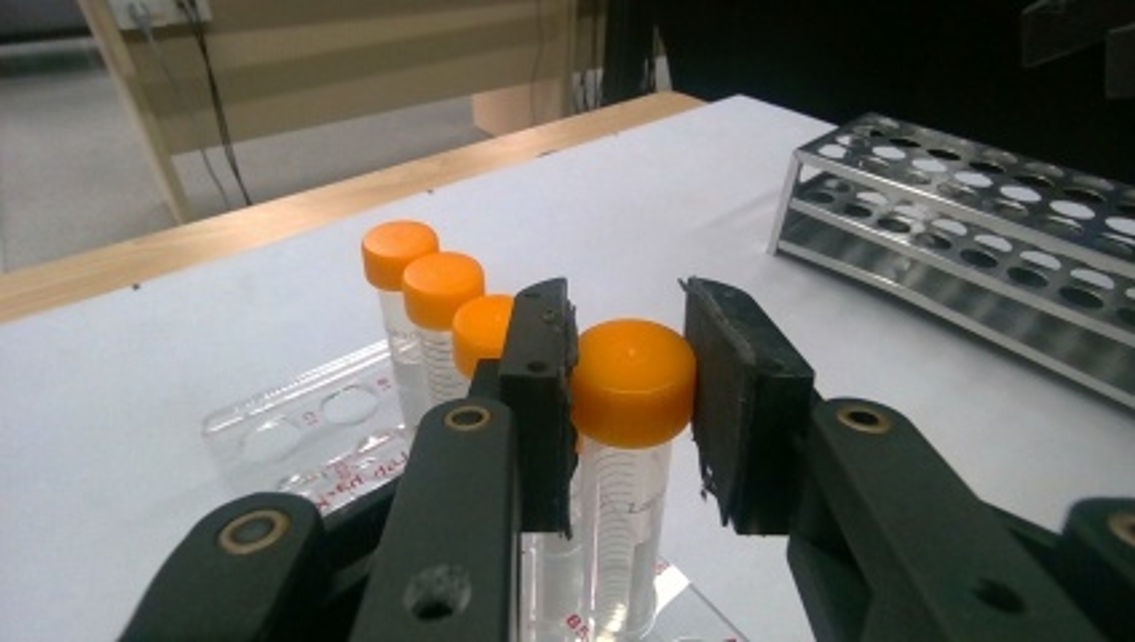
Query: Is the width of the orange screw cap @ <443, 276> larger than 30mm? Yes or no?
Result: No.
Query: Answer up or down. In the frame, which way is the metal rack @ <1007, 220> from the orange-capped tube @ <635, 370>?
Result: up
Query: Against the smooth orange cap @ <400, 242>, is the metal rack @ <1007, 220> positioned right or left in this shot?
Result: right
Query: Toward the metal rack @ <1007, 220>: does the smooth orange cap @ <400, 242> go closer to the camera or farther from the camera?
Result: farther
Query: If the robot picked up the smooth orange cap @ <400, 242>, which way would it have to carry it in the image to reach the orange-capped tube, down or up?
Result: down
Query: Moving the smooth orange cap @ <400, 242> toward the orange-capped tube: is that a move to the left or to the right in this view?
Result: right
